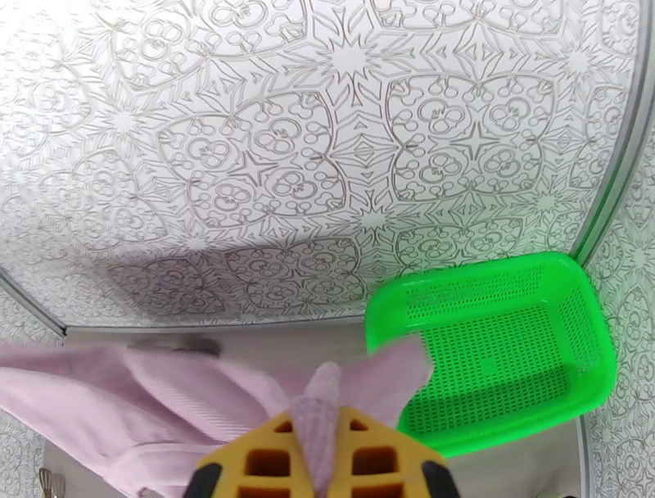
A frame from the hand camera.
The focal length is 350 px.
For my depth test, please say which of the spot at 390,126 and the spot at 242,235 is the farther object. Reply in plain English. The farther one is the spot at 242,235.
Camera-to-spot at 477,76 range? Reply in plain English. Looks like 10.8 inches.
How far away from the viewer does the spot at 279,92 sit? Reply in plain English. The spot at 279,92 sits about 11.7 inches away.
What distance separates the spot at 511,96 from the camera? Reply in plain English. About 11.2 inches.
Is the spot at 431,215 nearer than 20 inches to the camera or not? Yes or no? Yes.
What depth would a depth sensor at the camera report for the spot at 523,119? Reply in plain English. It's 11.9 inches away.
